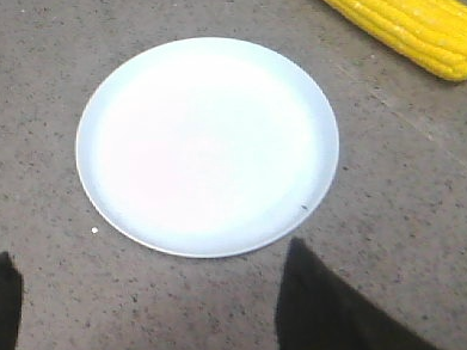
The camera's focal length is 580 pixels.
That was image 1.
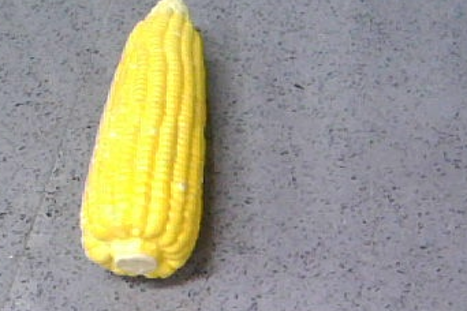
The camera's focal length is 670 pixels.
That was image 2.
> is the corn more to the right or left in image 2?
left
